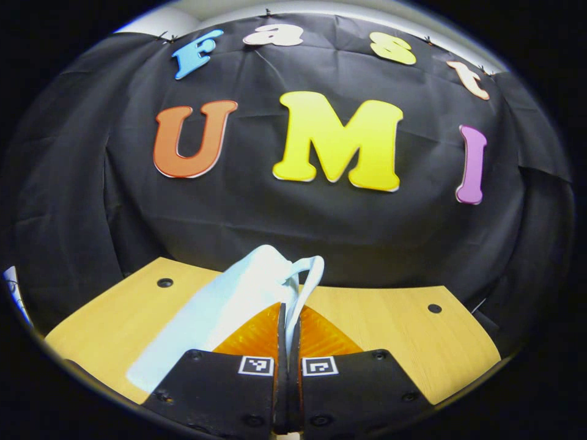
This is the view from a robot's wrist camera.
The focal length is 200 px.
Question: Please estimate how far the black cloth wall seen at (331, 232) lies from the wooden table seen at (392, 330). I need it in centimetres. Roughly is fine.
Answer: Approximately 34 centimetres.

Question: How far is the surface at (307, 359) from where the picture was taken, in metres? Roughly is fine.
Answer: Approximately 0.06 metres.

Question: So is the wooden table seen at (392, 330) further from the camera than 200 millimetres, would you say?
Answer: Yep.

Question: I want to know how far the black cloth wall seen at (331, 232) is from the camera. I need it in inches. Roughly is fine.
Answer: Approximately 20 inches.

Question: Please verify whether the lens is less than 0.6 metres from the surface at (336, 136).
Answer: Yep.

